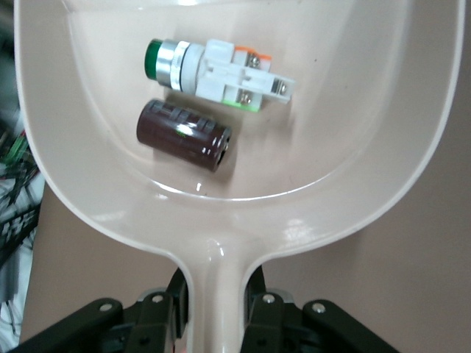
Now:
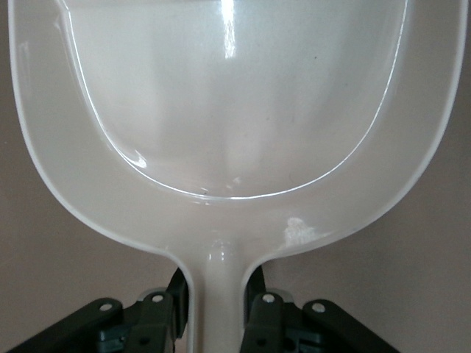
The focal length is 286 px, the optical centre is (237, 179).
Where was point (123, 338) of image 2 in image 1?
on the gripper
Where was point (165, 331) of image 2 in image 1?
on the gripper
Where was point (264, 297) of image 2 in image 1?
on the gripper
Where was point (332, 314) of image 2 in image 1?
on the gripper
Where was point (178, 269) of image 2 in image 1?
on the gripper
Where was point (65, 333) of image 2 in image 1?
on the gripper
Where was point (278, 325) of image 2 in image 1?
on the gripper
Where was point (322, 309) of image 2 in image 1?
on the gripper
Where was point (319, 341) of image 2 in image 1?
on the gripper
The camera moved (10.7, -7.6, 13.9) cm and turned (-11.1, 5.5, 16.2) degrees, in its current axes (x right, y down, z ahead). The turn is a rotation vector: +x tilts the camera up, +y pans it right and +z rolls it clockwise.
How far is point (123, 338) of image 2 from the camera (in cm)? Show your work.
Match in image 1: it moves with the camera, so can't triangulate
Estimated depth ≈ 10.6 cm
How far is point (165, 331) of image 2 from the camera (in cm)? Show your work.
Match in image 1: it moves with the camera, so can't triangulate
Estimated depth ≈ 9.1 cm
